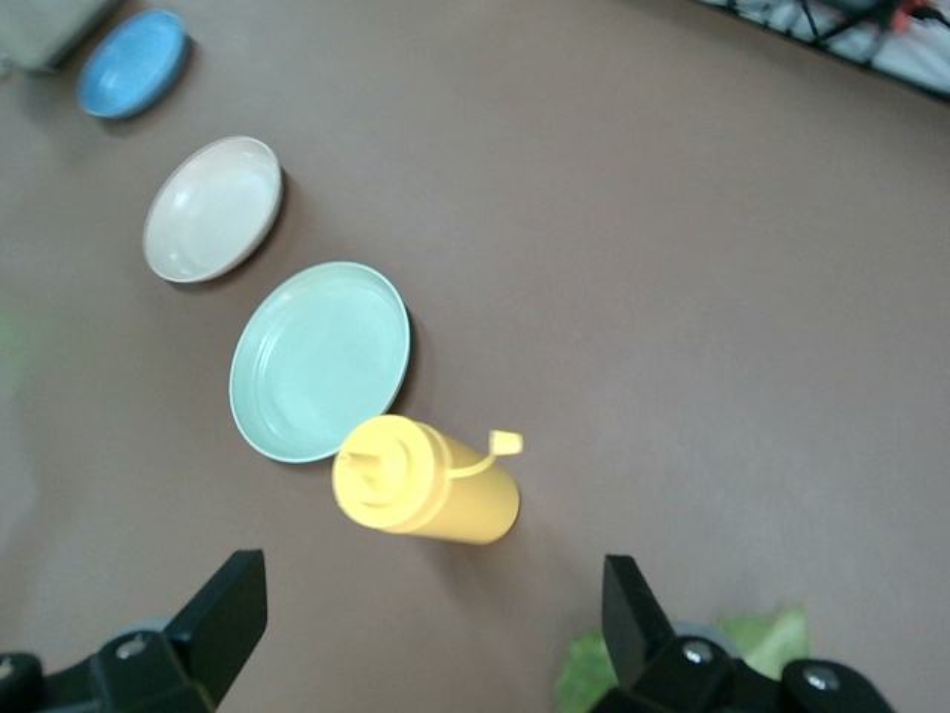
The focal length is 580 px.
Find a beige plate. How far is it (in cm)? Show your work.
Position in the image: (213, 208)
Edges: (154, 271), (274, 152)
Apparent size = sqrt((274 - 154)^2 + (271 - 152)^2) = 169 px
Physical size: about 20.0 cm
Distance = focal length * physical size / apparent size = 580 * 20.0 / 169 = 68.6 cm
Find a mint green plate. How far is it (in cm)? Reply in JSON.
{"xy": [321, 360], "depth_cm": 55.3}
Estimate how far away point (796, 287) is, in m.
0.421
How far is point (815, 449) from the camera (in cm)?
37.8
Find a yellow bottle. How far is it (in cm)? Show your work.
Position in the image: (423, 480)
Edges: (419, 534), (434, 430)
Apparent size = sqrt((434 - 419)^2 + (534 - 430)^2) = 105 px
Physical size: about 6.0 cm
Distance = focal length * physical size / apparent size = 580 * 6.0 / 105 = 33.1 cm
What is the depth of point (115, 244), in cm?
76.6
